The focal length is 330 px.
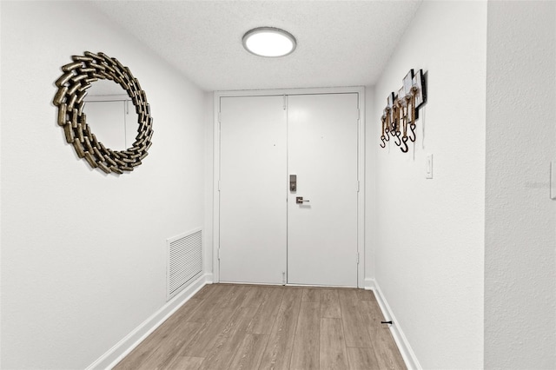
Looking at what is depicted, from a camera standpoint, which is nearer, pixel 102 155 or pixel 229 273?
pixel 102 155

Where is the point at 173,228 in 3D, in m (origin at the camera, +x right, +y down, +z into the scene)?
(-0.96, 0.40, 3.05)

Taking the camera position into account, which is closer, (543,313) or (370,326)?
(543,313)

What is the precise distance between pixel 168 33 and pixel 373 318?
2.77 metres

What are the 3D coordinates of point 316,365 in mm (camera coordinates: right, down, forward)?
(248, 1158, 2127)

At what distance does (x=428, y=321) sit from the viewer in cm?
179

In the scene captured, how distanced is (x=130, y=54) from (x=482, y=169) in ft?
7.51

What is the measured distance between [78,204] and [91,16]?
43.8 inches

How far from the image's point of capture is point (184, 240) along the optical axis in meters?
3.28

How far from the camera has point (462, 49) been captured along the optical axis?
1.35 m

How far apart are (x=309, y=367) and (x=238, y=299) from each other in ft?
4.52

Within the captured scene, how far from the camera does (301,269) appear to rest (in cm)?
376

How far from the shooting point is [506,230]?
1.17 meters

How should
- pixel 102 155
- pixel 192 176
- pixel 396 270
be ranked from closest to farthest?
pixel 102 155
pixel 396 270
pixel 192 176

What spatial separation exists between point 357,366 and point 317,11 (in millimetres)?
2238

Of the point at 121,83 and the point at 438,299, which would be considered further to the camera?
the point at 121,83

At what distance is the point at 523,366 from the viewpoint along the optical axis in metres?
1.18

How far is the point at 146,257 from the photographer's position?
8.41ft

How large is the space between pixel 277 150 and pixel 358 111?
992 mm

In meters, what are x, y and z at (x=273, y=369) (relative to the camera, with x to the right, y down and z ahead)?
(-0.03, 1.16, 2.08)

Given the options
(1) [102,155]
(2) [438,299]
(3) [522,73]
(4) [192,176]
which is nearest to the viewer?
(3) [522,73]

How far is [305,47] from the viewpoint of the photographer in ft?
8.42

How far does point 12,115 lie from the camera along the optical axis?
147 centimetres
